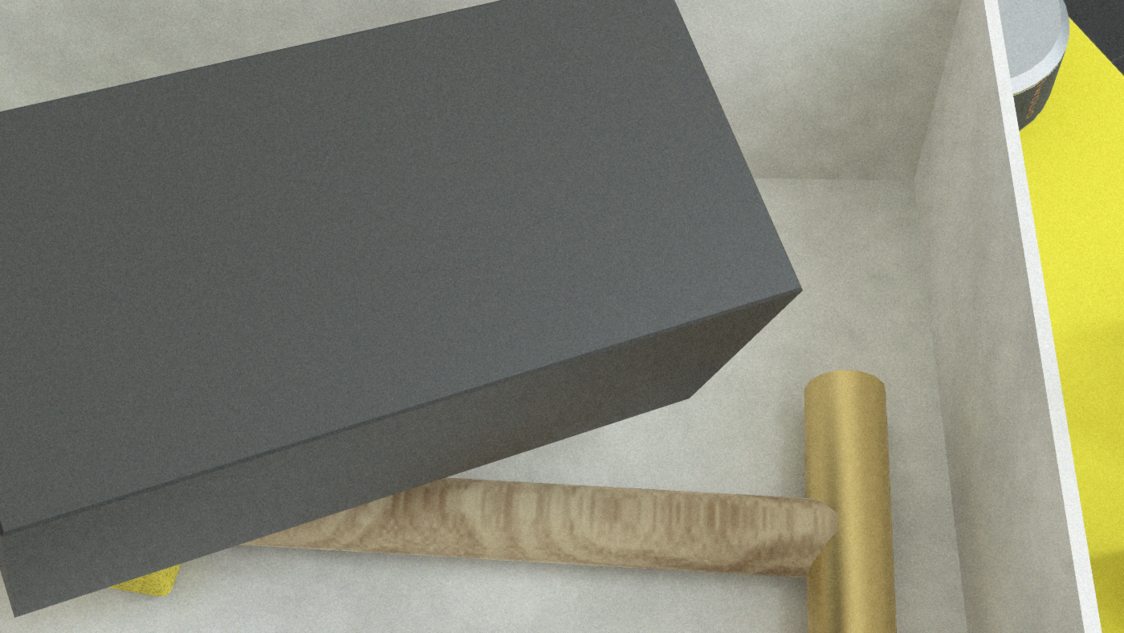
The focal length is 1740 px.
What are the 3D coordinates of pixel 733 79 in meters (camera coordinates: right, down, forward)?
(0.059, -0.082, 0.601)

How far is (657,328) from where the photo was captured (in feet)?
1.428

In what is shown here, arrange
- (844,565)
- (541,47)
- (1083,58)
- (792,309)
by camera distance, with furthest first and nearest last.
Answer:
(1083,58)
(792,309)
(844,565)
(541,47)

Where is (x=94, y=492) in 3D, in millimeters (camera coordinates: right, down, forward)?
(-104, 39, 386)

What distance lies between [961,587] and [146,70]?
12.76 inches

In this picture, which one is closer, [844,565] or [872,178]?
[844,565]

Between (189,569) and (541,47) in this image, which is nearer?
(541,47)

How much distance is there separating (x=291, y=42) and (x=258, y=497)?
0.677 ft

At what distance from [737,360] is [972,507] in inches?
3.96

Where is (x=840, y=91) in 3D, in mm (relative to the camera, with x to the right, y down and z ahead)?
(97, -78, 605)

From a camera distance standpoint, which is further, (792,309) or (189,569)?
(792,309)

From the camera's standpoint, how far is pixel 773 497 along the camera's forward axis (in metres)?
0.548

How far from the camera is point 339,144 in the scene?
431 millimetres

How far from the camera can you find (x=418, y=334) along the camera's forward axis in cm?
41.8

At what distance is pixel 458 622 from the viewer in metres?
0.547

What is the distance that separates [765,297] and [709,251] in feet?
0.061

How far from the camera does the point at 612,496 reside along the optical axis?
54.4 cm

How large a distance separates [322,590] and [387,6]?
7.52 inches

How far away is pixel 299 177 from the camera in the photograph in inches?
16.72

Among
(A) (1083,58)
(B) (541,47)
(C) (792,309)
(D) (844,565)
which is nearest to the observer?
(B) (541,47)

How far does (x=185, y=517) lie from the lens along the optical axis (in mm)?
427

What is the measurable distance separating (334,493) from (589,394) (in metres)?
0.074

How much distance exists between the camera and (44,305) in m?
0.398
